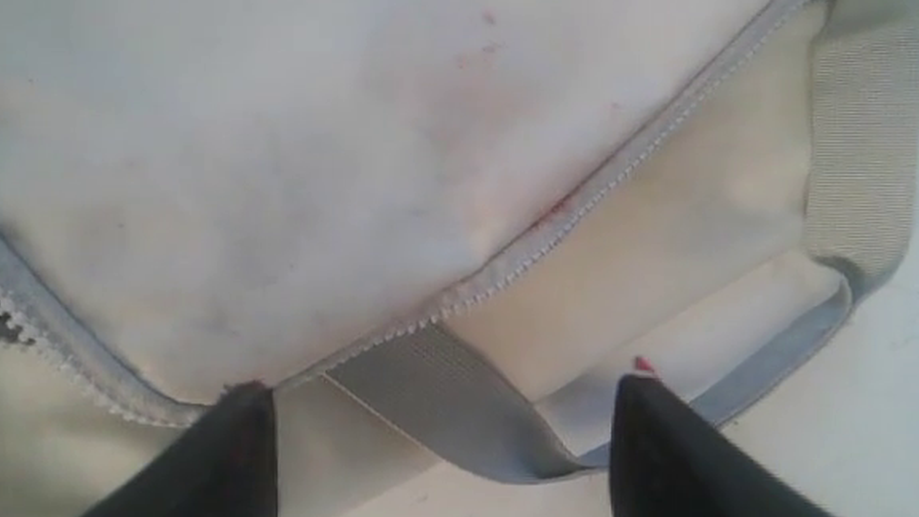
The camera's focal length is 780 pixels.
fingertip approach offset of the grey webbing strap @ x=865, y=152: 171 mm
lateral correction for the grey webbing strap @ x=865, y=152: Right
